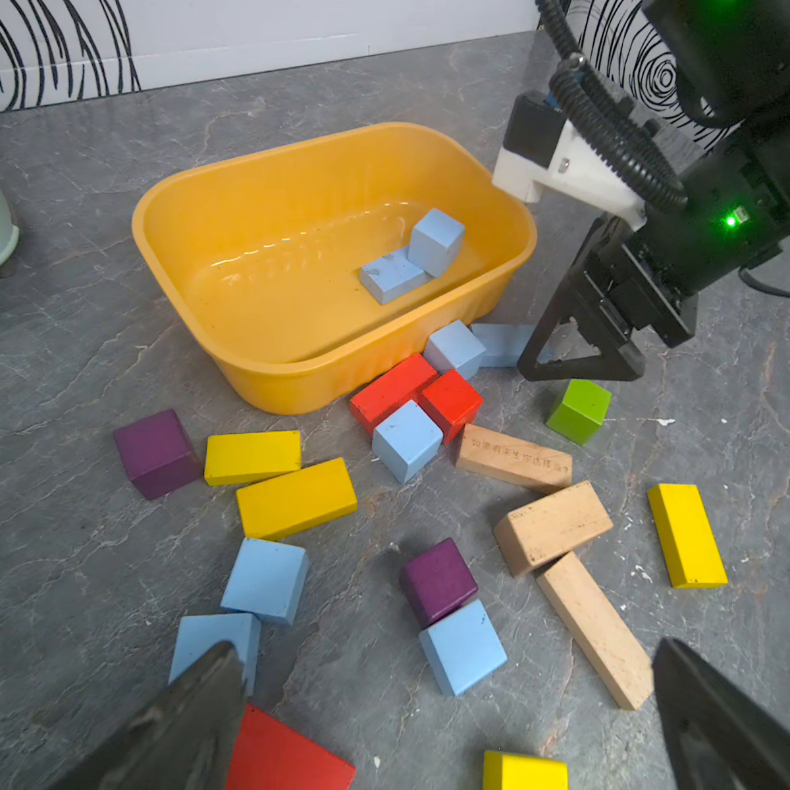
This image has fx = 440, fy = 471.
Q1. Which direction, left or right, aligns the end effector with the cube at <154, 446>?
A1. left

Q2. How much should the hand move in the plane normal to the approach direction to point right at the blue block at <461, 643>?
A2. 0.7 cm to the right, then 10.5 cm down

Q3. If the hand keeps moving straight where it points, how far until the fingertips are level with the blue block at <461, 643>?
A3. approx. 7.6 cm

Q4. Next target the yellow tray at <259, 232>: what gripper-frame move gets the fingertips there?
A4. 14.1 cm to the left, then 4.2 cm up, then 28.8 cm forward

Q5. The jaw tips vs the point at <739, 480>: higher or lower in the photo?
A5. lower

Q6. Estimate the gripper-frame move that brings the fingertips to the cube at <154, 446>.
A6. 15.0 cm to the left, then 3.5 cm down, then 13.0 cm forward

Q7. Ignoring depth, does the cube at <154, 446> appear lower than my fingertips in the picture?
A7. no

